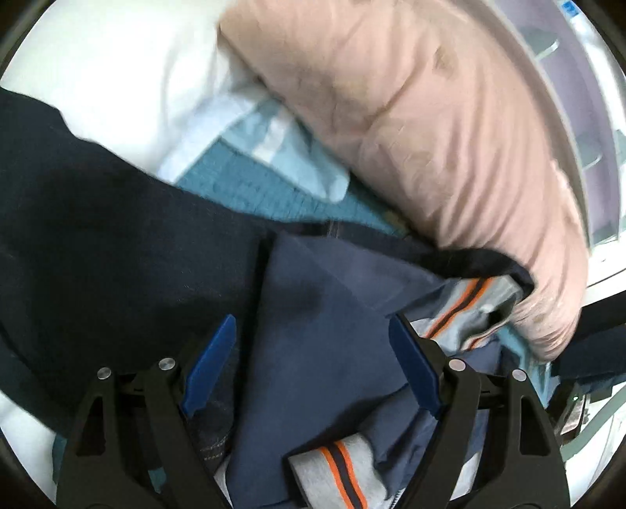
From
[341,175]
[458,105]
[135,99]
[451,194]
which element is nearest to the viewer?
[135,99]

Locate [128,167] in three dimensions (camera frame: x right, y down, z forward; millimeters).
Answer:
(-107, -49, 102)

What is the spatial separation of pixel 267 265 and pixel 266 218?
0.147 feet

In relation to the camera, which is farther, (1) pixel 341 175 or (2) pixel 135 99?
(1) pixel 341 175

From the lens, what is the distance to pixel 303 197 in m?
0.203

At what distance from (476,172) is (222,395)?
233mm

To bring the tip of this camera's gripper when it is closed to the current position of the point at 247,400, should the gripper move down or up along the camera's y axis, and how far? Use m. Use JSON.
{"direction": "down", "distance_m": 0.052}

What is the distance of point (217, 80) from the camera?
0.447 ft

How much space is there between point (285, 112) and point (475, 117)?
6.32 inches

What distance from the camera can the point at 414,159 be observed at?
152 mm

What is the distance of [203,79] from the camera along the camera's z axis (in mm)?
125

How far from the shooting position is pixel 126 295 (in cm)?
9.1

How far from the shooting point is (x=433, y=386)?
0.211ft

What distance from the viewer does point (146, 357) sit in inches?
3.49

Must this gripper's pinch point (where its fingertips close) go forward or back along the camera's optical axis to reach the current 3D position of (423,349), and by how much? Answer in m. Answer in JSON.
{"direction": "back", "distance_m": 0.051}

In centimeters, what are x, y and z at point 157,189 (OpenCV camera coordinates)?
(-9.2, -3.7, 11.6)

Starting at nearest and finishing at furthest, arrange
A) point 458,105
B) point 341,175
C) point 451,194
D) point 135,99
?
point 135,99
point 458,105
point 451,194
point 341,175

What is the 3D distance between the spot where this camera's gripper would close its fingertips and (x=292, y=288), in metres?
0.026

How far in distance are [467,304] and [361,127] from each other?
17.8cm

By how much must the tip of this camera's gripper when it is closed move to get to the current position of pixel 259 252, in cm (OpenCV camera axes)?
(-3.6, -3.5, 2.7)

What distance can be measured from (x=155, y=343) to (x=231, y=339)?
0.044 metres

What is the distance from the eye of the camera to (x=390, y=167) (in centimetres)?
16.5

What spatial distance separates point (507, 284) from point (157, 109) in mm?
329

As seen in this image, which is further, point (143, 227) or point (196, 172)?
point (196, 172)

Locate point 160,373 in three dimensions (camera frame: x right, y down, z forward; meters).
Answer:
(-0.052, 0.041, 0.061)

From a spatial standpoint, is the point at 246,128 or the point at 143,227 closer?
the point at 143,227

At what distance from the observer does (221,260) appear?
0.137 meters
